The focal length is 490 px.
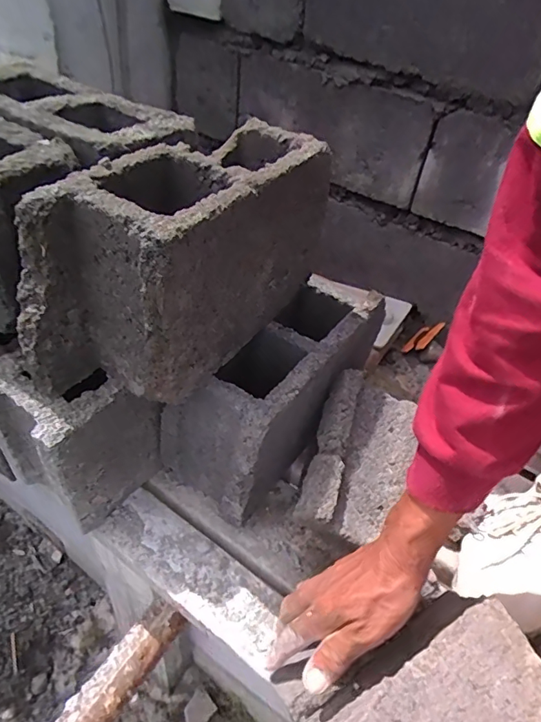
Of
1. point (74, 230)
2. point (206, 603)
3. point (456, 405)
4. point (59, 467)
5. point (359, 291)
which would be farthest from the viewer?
point (359, 291)

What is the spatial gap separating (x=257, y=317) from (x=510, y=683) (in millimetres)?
388

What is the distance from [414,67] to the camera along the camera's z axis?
32.47 inches

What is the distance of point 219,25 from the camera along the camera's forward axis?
1056 millimetres

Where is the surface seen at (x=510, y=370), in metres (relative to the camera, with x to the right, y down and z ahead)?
(0.151, 0.006, 0.305)

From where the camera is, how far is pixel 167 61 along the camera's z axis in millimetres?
1179

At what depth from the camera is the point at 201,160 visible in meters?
0.442

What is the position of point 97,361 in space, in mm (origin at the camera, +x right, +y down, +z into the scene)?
(-173, 1, 485)

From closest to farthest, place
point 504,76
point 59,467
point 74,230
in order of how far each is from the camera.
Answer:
point 74,230 < point 59,467 < point 504,76

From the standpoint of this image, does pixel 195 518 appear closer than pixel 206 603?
No

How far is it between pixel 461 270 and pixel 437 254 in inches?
2.32

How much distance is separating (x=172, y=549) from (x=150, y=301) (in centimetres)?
32.6

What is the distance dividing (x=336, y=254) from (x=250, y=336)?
57.0 cm

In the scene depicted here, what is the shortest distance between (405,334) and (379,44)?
536 mm

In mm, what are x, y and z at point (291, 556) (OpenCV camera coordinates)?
(25, 233, 577)

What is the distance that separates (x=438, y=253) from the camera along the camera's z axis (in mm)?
960

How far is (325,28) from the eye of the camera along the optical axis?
0.889 m

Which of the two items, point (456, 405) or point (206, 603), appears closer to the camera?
point (456, 405)

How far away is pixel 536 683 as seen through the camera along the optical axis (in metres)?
0.372

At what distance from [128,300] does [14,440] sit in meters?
0.245

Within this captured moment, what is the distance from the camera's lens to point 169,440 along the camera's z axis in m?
0.564

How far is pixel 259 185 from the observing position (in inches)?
16.35

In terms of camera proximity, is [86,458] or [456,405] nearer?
[456,405]
